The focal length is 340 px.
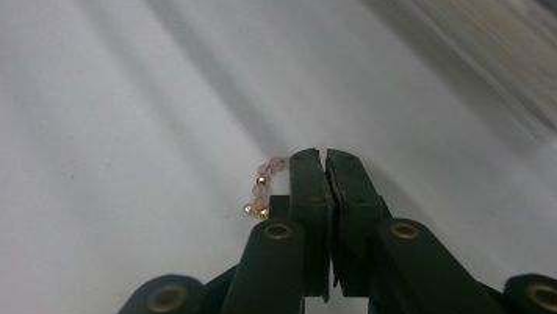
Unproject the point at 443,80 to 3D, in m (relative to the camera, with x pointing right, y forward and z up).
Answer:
(0.055, 0.111, 0.026)

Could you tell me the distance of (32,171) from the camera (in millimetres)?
129

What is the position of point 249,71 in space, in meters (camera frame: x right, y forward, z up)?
(-0.010, 0.123, 0.031)

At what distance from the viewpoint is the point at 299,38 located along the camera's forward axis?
12.3 centimetres

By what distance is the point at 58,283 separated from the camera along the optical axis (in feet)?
0.388

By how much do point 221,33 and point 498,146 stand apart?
10.3 centimetres

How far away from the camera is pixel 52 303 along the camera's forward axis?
117mm

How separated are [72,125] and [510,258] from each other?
0.155 m

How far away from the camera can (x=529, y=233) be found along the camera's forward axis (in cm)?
9.8

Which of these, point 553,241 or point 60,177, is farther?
point 60,177

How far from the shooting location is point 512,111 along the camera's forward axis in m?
0.105

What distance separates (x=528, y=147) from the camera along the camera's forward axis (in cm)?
10.2

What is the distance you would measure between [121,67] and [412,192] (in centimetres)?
11.5

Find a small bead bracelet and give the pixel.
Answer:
(262, 186)

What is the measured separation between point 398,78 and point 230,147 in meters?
0.062

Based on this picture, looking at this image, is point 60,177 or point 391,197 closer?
point 391,197

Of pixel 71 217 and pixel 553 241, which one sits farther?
pixel 71 217

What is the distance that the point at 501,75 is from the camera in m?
0.108
